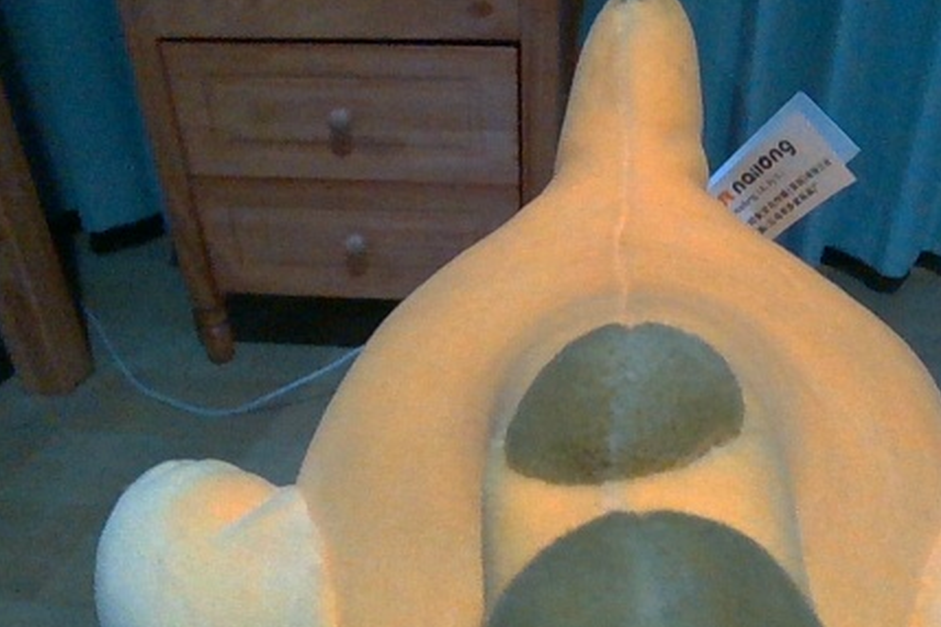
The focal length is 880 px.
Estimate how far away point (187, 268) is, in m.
1.06
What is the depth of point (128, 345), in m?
1.14
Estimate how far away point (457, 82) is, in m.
0.91
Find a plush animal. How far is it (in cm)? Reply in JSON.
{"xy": [632, 520], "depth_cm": 7.2}
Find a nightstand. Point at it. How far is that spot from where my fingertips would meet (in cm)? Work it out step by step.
Where the fingertips would meet: at (626, 567), depth ≈ 10.0 cm
Nightstand: at (354, 71), depth ≈ 91.7 cm
Ahead = object depth − fingertip depth = 91.7 − 10.0 = 81.7 cm
Right of the fingertips ≈ -22.2 cm
Down from the fingertips ≈ -33.9 cm
Straight-line distance = √(ahead² + right² + down²) = √(81.7² + (-22.2)² + (-33.9)²) = 91.2 cm
